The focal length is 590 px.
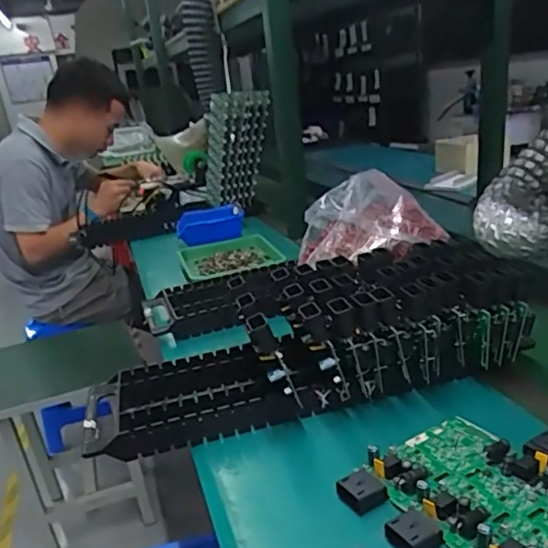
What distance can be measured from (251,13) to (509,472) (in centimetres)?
132.6

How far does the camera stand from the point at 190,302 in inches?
33.22

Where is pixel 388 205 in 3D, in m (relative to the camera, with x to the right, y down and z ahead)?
(0.175, -0.099, 0.903)

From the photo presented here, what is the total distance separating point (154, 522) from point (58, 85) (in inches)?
49.69

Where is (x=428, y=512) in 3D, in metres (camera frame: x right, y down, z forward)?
(0.113, 0.174, 0.404)

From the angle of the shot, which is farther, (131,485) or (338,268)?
(131,485)

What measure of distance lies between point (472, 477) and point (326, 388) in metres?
0.168

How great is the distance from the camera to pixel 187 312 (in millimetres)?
823

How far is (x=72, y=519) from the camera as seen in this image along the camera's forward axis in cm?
157.3

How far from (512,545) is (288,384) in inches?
9.74

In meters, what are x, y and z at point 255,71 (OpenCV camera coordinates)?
(-0.042, -0.506, 1.607)

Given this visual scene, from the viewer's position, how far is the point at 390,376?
1.947 feet

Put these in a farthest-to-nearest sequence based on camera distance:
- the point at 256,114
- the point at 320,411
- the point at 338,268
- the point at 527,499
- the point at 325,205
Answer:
the point at 256,114
the point at 325,205
the point at 338,268
the point at 320,411
the point at 527,499

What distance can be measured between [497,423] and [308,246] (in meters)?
0.479

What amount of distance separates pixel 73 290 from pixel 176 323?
1087 millimetres

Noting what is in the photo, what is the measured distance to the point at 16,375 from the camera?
1395mm

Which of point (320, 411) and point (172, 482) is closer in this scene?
point (320, 411)

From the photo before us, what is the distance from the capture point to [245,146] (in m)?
1.436

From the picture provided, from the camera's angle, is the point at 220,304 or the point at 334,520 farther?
the point at 220,304

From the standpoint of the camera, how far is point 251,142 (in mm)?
1435

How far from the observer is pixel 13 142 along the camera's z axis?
1741 millimetres

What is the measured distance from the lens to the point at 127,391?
24.35 inches

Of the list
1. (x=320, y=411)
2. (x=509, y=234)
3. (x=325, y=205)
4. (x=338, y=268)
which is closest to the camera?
(x=320, y=411)
